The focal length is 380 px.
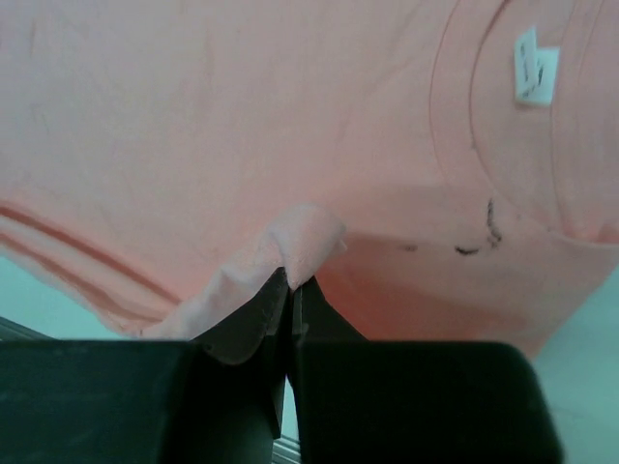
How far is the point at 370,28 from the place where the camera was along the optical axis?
213mm

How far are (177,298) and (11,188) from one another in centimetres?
23.0

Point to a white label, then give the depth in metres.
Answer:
[534,66], 0.185 metres

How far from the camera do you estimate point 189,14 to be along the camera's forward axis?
0.258 m

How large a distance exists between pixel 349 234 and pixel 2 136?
0.368 m

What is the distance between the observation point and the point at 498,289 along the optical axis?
21.4cm

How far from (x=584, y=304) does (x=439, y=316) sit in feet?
0.245

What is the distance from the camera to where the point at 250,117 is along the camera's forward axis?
0.836 ft

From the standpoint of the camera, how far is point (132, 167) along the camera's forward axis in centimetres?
30.8

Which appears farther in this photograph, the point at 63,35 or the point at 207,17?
the point at 63,35

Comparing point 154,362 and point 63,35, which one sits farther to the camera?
point 63,35

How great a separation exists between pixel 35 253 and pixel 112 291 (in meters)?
0.109

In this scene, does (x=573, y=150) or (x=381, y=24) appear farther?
(x=381, y=24)

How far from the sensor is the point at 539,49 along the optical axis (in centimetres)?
18.3

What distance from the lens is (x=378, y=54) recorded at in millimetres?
214

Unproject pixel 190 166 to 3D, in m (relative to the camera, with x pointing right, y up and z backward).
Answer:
(-0.090, 0.053, -0.284)

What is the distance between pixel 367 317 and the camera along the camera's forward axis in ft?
0.822

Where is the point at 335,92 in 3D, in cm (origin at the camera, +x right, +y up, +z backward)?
(1.5, 8.8, -22.8)
